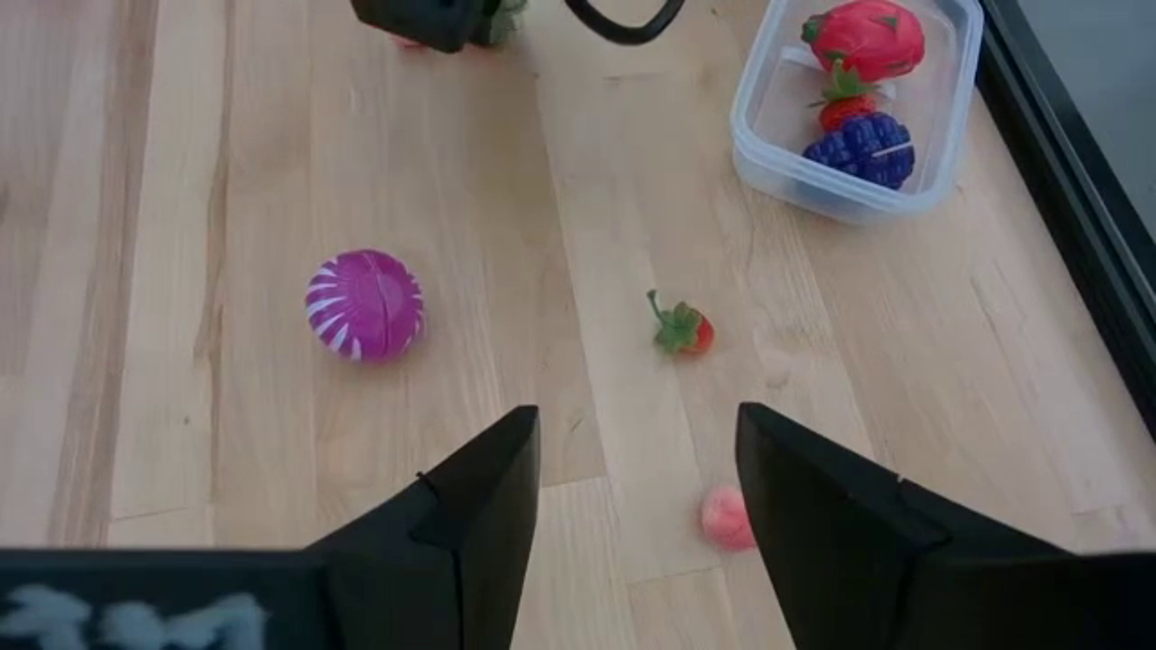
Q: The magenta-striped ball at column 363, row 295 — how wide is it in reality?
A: The real-world width of the magenta-striped ball at column 363, row 295 is close to 5.3 cm.
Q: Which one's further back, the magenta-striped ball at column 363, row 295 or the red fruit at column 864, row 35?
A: Of the two, the magenta-striped ball at column 363, row 295 and the red fruit at column 864, row 35, the farther is the red fruit.
